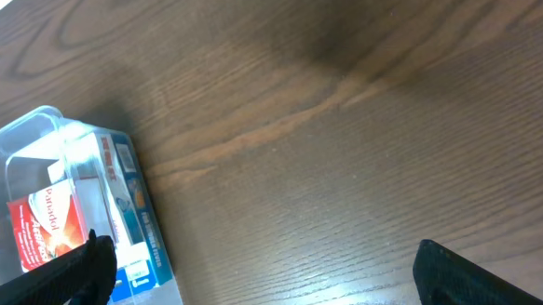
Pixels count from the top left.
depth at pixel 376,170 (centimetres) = 27.0
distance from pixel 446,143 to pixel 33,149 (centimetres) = 39.9
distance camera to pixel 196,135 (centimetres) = 32.3
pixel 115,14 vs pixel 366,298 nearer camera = pixel 366,298
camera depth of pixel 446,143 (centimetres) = 25.6
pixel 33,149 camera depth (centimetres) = 30.8
